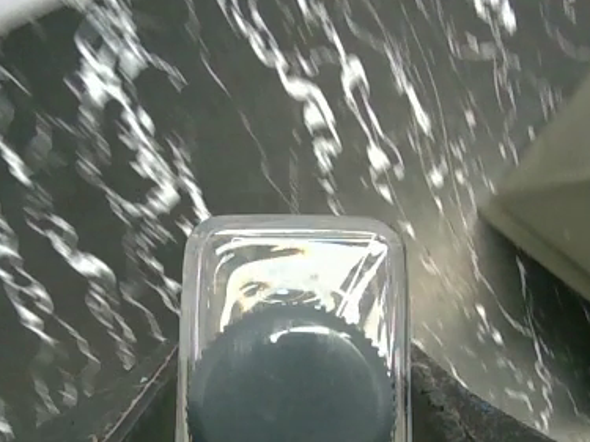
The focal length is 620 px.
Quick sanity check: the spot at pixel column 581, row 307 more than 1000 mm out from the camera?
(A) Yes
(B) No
B
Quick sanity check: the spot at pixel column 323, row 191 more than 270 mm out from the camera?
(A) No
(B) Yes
B
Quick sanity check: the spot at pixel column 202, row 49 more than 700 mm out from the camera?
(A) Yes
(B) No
B
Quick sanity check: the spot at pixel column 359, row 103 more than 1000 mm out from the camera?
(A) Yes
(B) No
B
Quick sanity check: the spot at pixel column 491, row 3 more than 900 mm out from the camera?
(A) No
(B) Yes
A
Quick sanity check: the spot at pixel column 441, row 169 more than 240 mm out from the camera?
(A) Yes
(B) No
A
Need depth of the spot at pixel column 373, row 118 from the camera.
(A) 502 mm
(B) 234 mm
A
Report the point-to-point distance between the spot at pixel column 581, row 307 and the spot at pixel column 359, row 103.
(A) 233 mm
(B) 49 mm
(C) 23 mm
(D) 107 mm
A
